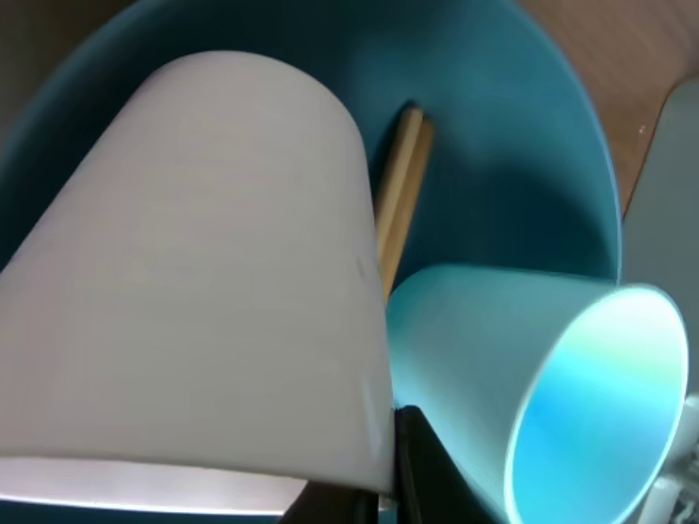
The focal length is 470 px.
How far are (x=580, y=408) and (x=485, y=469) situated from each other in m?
0.066

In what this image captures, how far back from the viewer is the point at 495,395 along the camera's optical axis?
11.6 cm

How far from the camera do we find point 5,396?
6.8cm

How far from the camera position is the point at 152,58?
12.7 cm

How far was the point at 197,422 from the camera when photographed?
0.217 feet

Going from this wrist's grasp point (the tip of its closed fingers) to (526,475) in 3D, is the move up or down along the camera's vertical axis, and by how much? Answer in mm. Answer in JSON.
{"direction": "down", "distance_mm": 35}

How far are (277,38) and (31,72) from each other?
0.210 feet

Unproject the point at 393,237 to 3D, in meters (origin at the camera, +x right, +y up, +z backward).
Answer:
(0.015, 0.008, -0.157)

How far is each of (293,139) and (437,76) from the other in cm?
7.1

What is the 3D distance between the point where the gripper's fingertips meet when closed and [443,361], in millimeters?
49

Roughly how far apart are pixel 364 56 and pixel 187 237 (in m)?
0.095

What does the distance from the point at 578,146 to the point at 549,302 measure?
70 millimetres

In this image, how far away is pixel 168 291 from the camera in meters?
0.078

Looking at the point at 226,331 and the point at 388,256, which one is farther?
the point at 388,256

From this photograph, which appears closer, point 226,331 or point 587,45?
point 226,331

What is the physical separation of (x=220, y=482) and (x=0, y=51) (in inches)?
4.80

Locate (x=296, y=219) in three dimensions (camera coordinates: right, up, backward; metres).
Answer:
(-0.011, 0.009, -0.097)

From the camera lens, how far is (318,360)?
3.19 inches

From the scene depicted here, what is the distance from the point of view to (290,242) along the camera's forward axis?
9.3 centimetres

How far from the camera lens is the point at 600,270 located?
180 mm

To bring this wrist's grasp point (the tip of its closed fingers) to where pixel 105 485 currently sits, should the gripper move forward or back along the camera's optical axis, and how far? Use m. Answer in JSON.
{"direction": "forward", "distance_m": 0.022}

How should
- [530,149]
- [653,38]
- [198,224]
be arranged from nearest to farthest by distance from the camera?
1. [198,224]
2. [530,149]
3. [653,38]

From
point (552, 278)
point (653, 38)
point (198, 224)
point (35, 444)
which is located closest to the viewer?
point (35, 444)

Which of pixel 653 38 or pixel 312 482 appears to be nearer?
pixel 312 482

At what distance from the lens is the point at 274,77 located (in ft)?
0.384

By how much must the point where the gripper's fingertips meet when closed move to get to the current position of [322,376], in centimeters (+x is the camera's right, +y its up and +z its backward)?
(-1.0, 1.5, 1.6)

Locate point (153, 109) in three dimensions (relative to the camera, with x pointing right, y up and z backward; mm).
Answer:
(-44, 35, -110)
